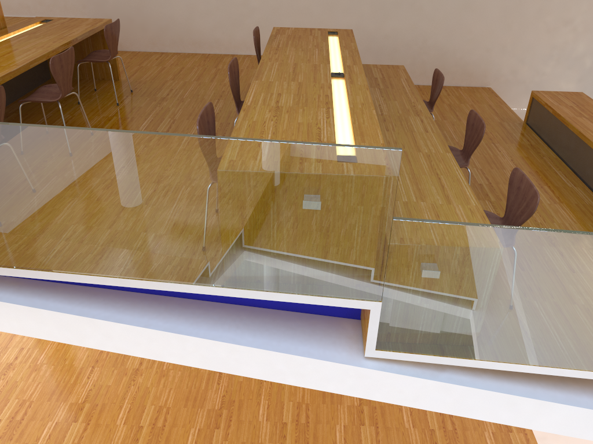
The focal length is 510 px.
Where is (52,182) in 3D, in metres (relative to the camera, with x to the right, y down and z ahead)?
(-1.09, -0.17, 2.29)

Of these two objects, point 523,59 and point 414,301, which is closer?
point 414,301

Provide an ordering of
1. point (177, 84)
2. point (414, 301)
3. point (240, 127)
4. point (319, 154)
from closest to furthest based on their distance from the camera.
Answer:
point (319, 154) < point (414, 301) < point (240, 127) < point (177, 84)

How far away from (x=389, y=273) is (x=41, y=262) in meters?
1.69

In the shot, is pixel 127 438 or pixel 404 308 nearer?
pixel 404 308

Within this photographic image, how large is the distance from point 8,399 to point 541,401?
506cm

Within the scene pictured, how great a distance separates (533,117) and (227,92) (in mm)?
3144

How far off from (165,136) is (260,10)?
4.64m

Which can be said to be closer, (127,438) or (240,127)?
(240,127)

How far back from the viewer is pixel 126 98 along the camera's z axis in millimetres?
4888

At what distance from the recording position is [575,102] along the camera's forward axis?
5.02 metres

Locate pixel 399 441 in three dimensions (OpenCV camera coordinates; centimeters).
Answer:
(96, 205, 477)

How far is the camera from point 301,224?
88.5 inches

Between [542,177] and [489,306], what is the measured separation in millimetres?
2415

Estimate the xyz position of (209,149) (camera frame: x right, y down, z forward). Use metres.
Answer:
(-0.36, -0.30, 2.11)

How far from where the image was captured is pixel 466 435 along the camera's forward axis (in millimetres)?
4841

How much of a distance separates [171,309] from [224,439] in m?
2.53

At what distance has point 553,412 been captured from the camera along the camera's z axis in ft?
8.43

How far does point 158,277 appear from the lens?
250 cm

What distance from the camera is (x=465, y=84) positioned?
656 cm

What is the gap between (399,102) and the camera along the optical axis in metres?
4.05

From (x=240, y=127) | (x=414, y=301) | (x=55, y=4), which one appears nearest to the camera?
(x=414, y=301)

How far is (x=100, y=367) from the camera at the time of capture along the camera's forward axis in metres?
5.65
